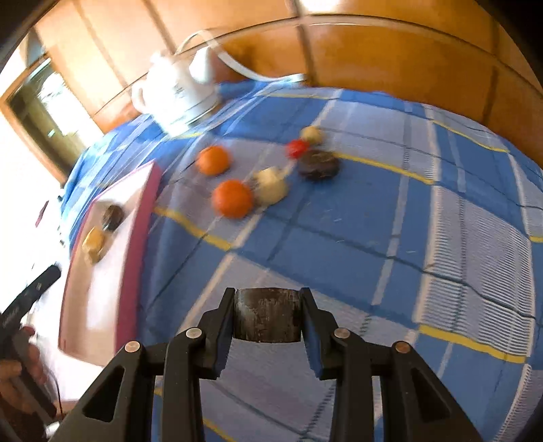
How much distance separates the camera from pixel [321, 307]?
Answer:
5.8 inches.
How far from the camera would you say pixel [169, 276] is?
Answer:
Close to 7.1 inches.
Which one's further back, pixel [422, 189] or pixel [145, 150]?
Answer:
I'd go with pixel [145, 150].
